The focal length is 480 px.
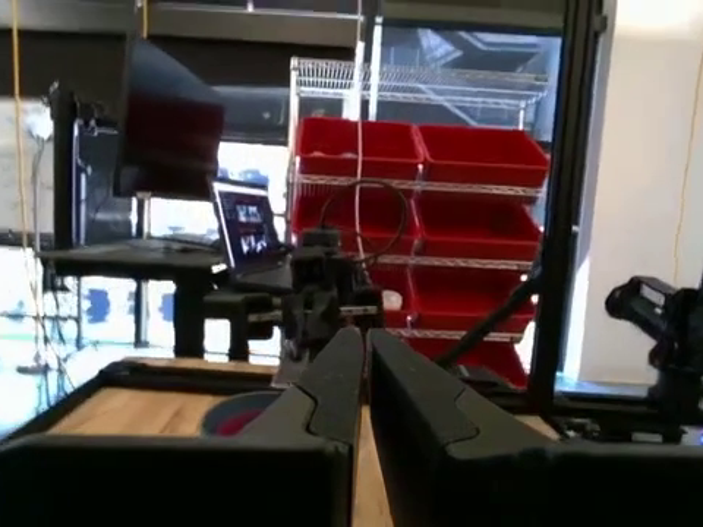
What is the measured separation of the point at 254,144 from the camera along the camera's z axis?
273.1cm

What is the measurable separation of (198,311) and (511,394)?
704 millimetres

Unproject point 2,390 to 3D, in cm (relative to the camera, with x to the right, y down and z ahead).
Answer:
(-208.7, 75.6, 265.4)

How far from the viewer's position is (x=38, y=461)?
0.107 ft

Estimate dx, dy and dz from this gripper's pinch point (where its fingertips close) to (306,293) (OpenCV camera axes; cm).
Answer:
(-6.2, 1.9, 51.0)

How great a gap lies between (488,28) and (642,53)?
2.850ft

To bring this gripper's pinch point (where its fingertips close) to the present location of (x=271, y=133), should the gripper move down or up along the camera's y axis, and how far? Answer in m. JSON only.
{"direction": "up", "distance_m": 0.785}

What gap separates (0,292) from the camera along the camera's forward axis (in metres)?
2.875

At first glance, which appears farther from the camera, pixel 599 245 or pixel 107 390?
pixel 599 245

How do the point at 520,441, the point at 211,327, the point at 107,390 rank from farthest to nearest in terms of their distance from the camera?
the point at 211,327
the point at 107,390
the point at 520,441

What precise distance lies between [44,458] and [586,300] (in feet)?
10.829

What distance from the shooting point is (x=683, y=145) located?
2.865 m

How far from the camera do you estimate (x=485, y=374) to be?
863 millimetres

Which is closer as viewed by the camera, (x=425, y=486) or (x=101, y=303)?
(x=425, y=486)

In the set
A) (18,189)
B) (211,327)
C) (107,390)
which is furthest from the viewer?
(18,189)

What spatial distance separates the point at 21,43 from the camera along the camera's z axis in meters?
2.525

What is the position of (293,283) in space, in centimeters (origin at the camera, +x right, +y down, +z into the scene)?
(-8.0, 2.7, 64.8)

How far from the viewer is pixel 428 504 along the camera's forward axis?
65 mm

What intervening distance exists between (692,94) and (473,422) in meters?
3.506

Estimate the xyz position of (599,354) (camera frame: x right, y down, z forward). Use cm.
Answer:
(152.2, 56.4, 301.3)

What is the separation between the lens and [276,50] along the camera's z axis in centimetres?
279.6

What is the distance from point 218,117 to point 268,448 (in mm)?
1602

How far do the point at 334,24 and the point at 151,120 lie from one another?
2.027 m

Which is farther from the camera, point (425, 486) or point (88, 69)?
point (88, 69)

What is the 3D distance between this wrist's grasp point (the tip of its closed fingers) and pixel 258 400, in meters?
0.479

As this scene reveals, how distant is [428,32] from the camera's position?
9.829 ft

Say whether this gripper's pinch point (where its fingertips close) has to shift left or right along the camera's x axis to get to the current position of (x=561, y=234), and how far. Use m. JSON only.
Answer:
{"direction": "right", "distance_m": 0.328}
